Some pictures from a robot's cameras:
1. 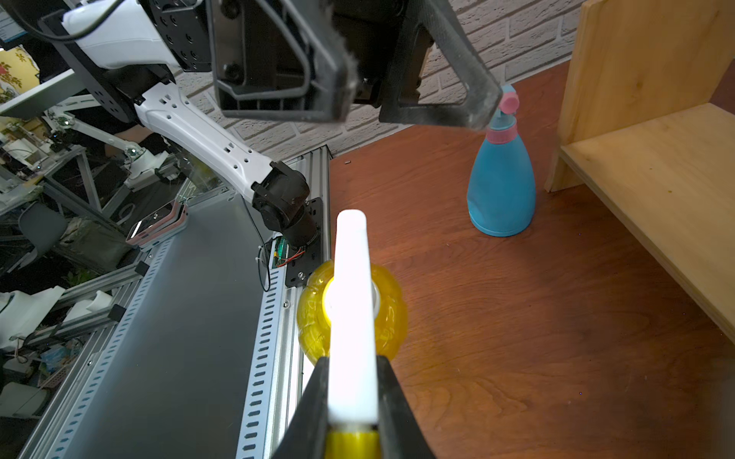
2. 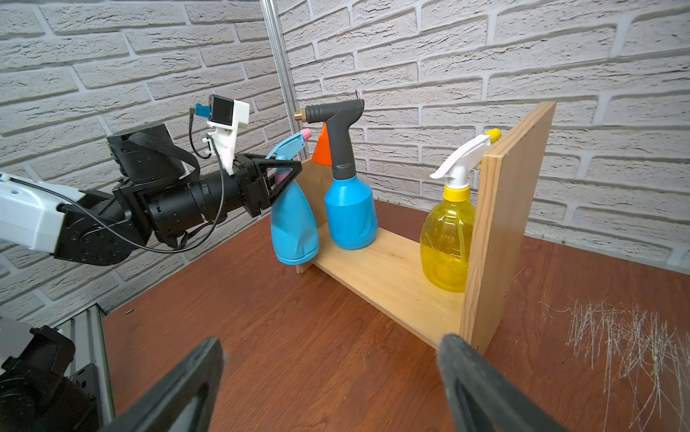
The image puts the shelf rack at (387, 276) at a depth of 40.4 centimeters.
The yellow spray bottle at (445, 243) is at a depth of 33.2 centimeters.
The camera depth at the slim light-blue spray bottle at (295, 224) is 41.3 centimeters.
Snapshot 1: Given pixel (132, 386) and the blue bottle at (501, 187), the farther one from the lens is pixel (132, 386).
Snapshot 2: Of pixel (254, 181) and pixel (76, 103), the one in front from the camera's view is pixel (254, 181).
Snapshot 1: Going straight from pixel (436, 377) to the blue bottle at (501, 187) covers 22.7 centimeters.
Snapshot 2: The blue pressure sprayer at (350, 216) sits 43.7 centimeters from the camera.
